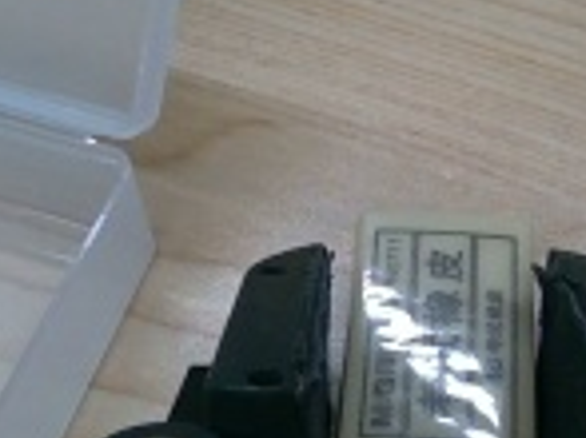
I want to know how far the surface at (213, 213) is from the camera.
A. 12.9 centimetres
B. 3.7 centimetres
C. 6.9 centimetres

A

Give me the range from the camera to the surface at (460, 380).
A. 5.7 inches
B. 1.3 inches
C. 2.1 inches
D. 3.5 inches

D

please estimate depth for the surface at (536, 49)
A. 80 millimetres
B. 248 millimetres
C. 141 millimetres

C

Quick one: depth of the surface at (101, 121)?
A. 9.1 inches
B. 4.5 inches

B

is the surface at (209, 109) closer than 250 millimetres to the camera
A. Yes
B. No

A

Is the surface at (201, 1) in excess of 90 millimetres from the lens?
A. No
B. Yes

B

